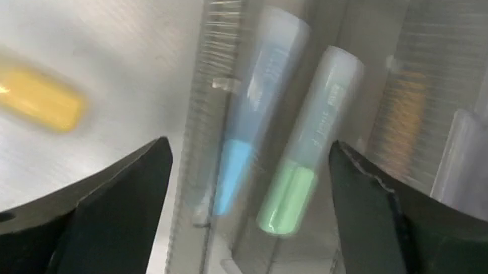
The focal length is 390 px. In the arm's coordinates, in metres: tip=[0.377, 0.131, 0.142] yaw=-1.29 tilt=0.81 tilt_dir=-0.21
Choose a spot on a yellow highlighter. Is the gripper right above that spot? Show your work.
Yellow highlighter: at (37, 96)
Going straight down, the gripper lands at: (174, 96)
Gap right in the image ≈ -0.078 m
Gap up in the image ≈ 0.007 m
Image right, in the arm's axes = (cos(yaw), sin(yaw)) = (cos(-1.29), sin(-1.29)) = (0.277, -0.961)
Image up, in the arm's axes = (-sin(yaw), cos(yaw)) = (0.961, 0.277)
Move = gap right × image right + gap up × image up = -0.078 × (0.277, -0.961) + 0.007 × (0.961, 0.277) = (-0.015, 0.077) m
Goal = tip + move = (0.377, 0.131) + (-0.015, 0.077) = (0.362, 0.208) m
Length of the move = √((-0.015)² + 0.077²) = 0.078 m
Lined up (within 0.02 m)? 0.078 ≥ 0.02, so no
